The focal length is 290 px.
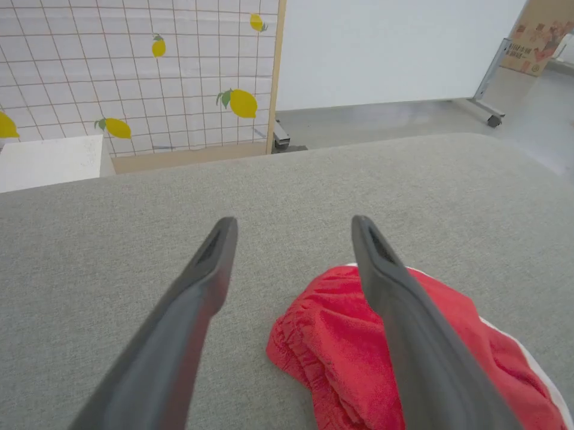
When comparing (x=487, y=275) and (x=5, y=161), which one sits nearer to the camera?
(x=487, y=275)

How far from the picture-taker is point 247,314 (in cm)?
22.5

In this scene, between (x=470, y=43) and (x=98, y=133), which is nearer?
(x=98, y=133)

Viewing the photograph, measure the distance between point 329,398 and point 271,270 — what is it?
0.115 m

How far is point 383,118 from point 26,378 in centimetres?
134.8

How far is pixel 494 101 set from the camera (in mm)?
1790

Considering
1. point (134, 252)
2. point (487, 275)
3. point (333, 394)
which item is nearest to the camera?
point (333, 394)

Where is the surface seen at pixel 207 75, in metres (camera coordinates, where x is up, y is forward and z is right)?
(0.358, 0.724, -0.204)

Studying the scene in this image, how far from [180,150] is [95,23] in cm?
35.5

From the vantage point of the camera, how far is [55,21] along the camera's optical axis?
53.6 cm

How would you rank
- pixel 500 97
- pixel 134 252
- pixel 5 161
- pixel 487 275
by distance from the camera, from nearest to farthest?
pixel 134 252 → pixel 487 275 → pixel 5 161 → pixel 500 97

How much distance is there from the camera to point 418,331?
0.209 ft

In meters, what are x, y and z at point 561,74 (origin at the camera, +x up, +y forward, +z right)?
(1.241, 2.447, 2.422)

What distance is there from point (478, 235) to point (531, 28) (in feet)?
9.307

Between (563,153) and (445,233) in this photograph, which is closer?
(445,233)

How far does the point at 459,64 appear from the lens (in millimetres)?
1216

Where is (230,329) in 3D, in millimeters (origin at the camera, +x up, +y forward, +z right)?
(-84, 215, -41)

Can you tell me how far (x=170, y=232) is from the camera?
0.894ft

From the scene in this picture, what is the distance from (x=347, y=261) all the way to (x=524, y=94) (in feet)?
8.170

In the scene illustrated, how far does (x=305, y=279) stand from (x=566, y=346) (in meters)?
0.234

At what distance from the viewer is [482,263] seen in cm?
29.6

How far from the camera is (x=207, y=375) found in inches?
7.56

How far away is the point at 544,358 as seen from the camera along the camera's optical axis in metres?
0.237
